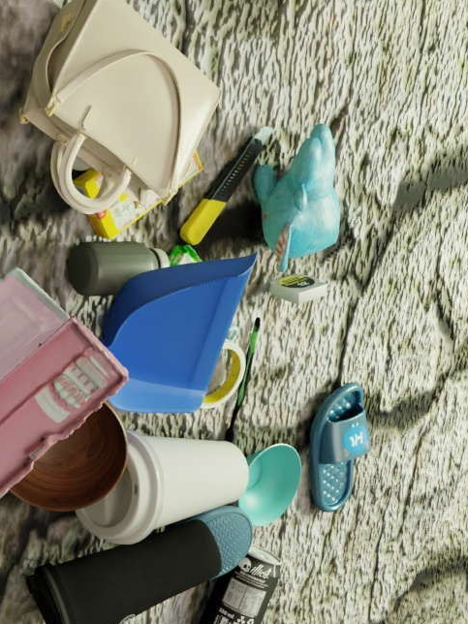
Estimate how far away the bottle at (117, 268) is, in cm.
98.7
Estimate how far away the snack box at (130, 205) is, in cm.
99.5
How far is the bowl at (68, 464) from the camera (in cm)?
97.6
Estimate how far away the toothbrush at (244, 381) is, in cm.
120.0
